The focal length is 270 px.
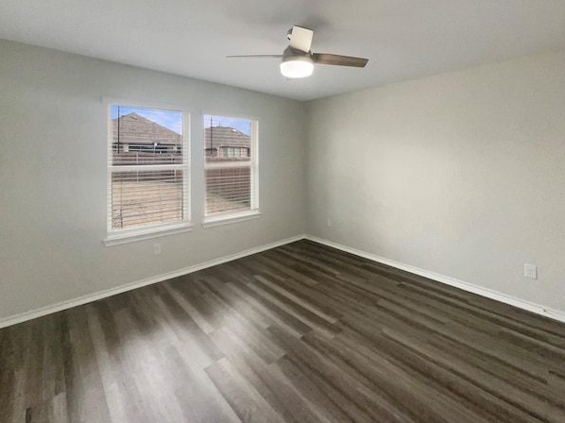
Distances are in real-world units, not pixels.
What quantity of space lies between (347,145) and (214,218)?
235 centimetres

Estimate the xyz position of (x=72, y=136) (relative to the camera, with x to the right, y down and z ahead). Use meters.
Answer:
(-2.07, -0.74, 2.61)

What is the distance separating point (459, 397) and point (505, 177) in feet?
7.30

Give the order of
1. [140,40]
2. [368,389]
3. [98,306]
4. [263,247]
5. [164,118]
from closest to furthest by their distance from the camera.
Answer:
1. [368,389]
2. [140,40]
3. [98,306]
4. [164,118]
5. [263,247]

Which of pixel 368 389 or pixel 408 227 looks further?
pixel 408 227

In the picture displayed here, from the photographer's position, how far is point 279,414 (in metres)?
1.55

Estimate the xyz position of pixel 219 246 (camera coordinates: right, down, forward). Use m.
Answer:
(-0.92, 0.52, 3.89)

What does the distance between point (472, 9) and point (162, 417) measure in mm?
3231

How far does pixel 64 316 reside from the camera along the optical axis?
2517mm

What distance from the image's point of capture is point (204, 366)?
192cm

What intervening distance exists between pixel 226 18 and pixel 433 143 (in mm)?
2693

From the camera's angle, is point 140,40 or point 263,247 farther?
point 263,247

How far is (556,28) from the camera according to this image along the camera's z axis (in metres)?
2.04

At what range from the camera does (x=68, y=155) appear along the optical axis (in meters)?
2.60

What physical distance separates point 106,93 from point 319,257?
3.39m

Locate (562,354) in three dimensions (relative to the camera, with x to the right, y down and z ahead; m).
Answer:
(2.17, 1.11, 2.07)

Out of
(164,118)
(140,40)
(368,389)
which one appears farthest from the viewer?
(164,118)

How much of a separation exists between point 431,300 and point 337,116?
295 cm

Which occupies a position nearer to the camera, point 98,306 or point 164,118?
point 98,306

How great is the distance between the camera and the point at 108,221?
2.95 meters

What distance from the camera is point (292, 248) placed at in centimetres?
452

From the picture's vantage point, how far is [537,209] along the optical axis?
2.61 meters

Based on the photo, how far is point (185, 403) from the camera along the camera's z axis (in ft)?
5.32
